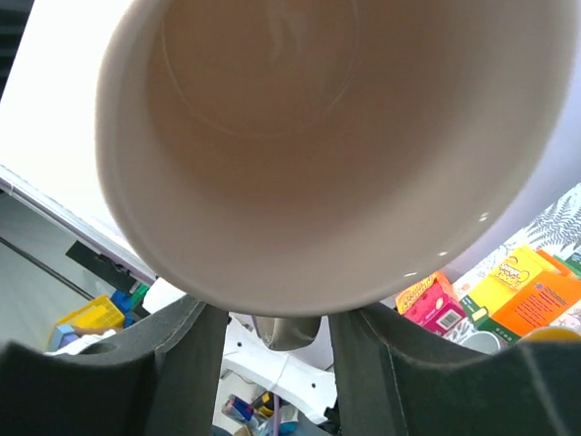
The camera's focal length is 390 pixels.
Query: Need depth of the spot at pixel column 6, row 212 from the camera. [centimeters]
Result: 309.7 cm
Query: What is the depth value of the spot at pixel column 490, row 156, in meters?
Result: 0.088 m
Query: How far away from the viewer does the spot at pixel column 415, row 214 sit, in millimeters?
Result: 99 mm
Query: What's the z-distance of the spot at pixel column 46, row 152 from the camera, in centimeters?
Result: 81.9 cm
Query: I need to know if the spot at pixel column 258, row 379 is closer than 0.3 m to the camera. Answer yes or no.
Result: no
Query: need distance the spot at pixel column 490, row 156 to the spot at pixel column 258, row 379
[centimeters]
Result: 51.6 cm
